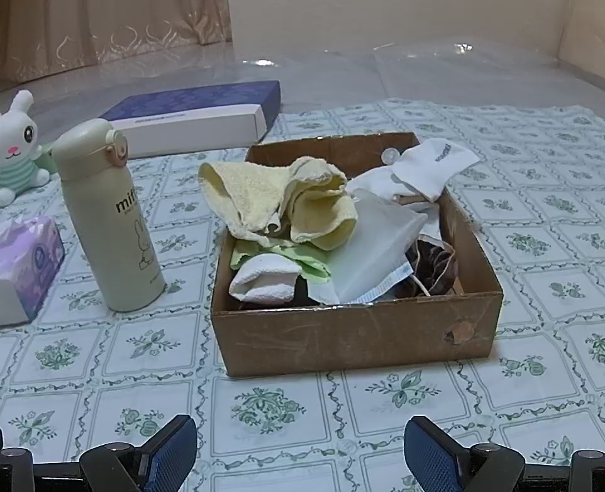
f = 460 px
Estimate the distance that separates the brown cardboard box near x=359, y=336 and the crumpled yellow terry towel near x=283, y=198. About 15.7 centimeters, straight-line.
Estimate the distance that separates the spot at x=451, y=173 and the spot at x=53, y=278. About 45.6 centimeters, straight-line.
Estimate the distance that separates the spot at x=485, y=382 and the spot at x=38, y=388. About 37.2 centimeters, straight-line.
Estimate the distance that separates the spot at x=531, y=65 and the spot at x=465, y=54. About 25.1 centimeters, straight-line.
Along the viewing direction, how far away is the crumpled yellow terry towel near x=283, y=198? 43.1 centimeters from the camera.
Say whether the spot at x=38, y=388 is located less than 10 centimeters from the camera that shot this. (yes/no) no
Guess how far the brown cardboard box near x=359, y=336 is from the lens. Roughly 33.4 centimeters from the viewpoint.
